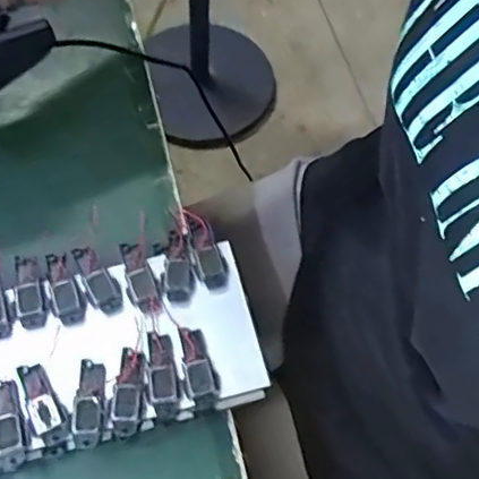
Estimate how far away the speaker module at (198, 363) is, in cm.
30.7
